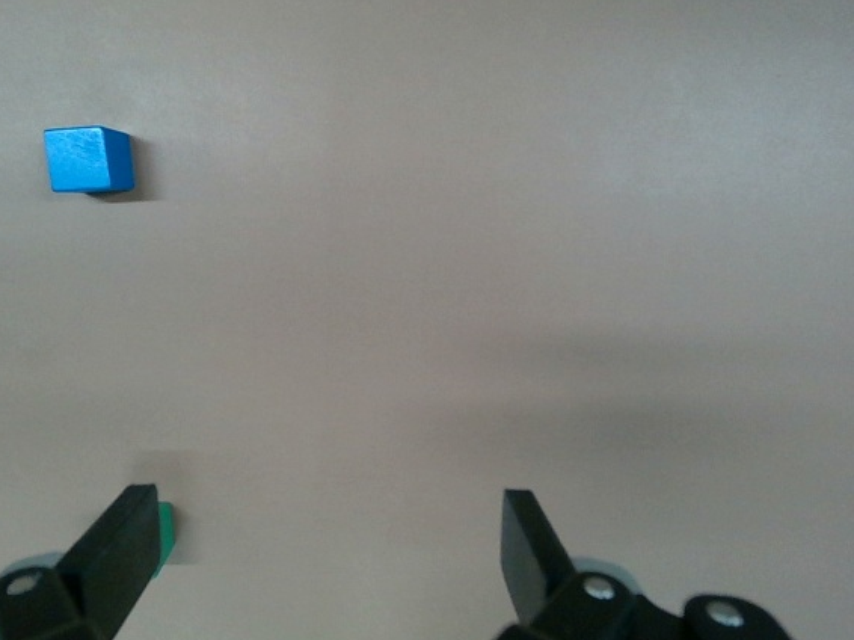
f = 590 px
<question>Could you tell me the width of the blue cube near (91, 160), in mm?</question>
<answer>The blue cube near (91, 160): about 62 mm.</answer>
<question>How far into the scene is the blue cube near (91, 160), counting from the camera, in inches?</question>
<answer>Maybe 18.3 in.</answer>
